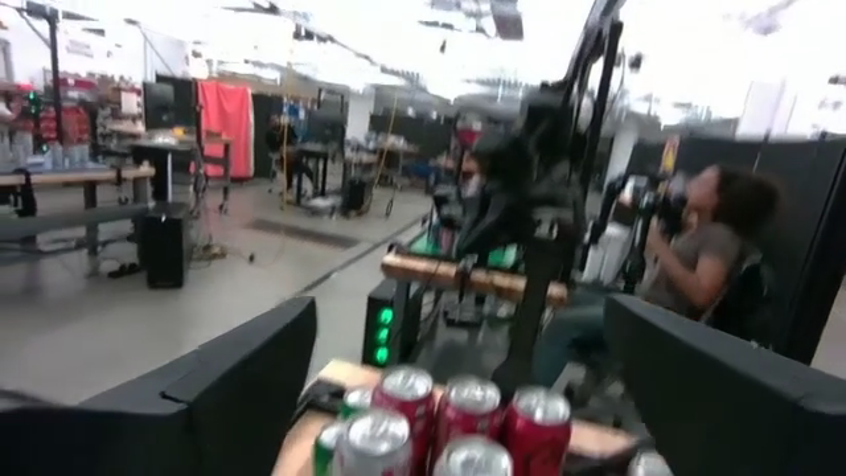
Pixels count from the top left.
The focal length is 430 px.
1. Along the gripper's pointing direction, how far is the fingertip plane from the red can at x=538, y=425, in centimetres? Roughly is fine.
22cm
2. By how much, and which way, is the red can at x=538, y=425 off to the side of the gripper, in centimetres? Roughly is fine.
right 9cm
3. Where is the red can at x=538, y=425 vertically relative to where my hand is pointing, in the wrist camera image, in centimetres? Roughly is fine.
down 24cm
